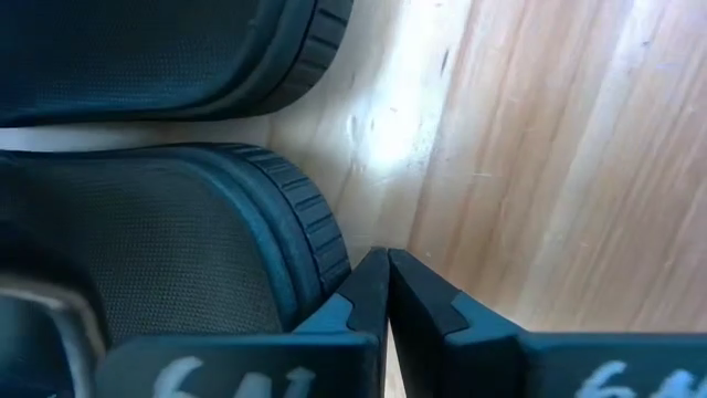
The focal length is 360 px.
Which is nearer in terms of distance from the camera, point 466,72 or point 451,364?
point 451,364

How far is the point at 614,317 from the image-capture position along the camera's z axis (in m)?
0.088

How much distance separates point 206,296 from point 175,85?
0.056 m

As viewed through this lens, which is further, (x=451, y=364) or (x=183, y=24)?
(x=183, y=24)

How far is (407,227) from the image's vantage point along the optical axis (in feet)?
0.342

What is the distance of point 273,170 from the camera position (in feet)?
0.324

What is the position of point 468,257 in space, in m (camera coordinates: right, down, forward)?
(0.031, 0.015, 0.099)

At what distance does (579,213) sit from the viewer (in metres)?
0.087

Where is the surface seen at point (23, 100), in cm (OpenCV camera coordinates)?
(-10.5, -3.3, 11.2)

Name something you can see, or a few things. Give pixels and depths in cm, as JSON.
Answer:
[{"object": "black slide", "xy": [166, 243], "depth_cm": 9.6}]

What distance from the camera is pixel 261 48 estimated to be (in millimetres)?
84

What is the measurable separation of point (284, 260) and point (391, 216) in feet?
0.112

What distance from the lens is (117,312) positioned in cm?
10.6

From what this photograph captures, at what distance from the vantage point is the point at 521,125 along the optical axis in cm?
8.8

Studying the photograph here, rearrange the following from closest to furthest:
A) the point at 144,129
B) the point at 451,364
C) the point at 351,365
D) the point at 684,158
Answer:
the point at 351,365 → the point at 451,364 → the point at 684,158 → the point at 144,129

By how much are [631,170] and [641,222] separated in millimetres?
12

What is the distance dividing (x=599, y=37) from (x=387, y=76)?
5.0cm

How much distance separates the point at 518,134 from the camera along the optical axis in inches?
3.50
